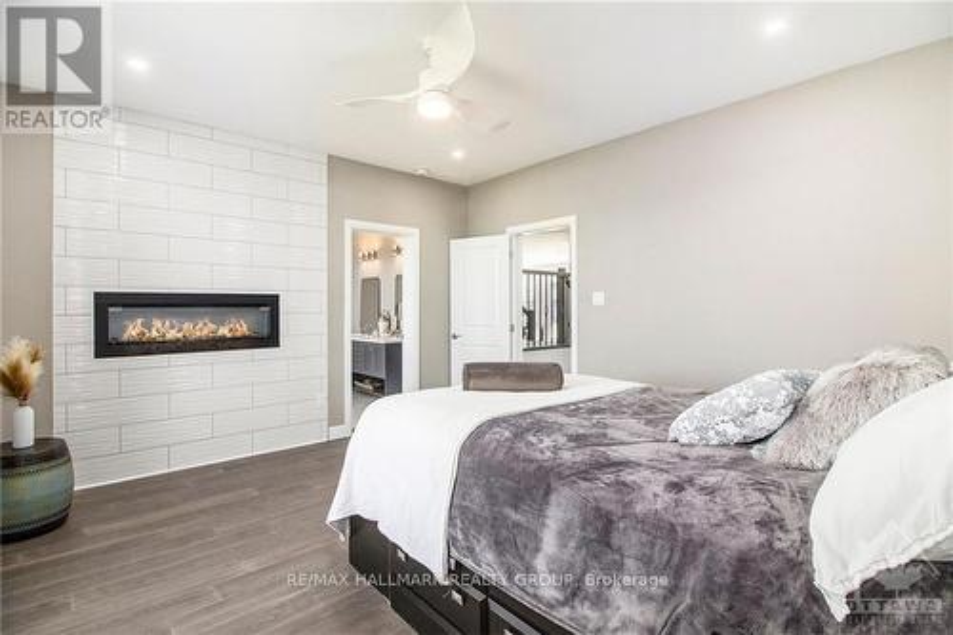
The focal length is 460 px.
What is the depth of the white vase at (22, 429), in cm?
260.5
